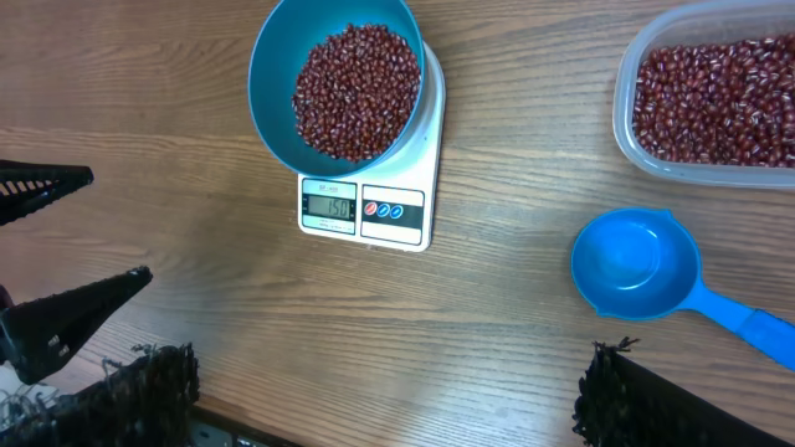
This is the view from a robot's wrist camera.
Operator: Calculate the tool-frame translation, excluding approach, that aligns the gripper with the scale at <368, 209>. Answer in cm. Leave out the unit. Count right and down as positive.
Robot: [-2.9, 9.0]
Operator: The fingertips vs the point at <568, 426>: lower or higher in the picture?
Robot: higher
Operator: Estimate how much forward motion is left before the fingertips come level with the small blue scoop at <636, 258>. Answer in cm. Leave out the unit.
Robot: 22.0
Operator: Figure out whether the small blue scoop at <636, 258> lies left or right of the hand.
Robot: right
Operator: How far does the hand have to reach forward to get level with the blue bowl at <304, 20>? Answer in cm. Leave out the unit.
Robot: 33.6
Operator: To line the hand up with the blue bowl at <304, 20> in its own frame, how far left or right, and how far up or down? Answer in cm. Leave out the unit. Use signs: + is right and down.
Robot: [-8.4, -8.6]
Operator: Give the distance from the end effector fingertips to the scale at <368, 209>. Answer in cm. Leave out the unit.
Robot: 32.5
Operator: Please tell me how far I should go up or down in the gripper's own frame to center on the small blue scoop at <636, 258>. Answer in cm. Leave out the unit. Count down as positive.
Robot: 9.5
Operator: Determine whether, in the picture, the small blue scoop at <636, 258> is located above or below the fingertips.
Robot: above
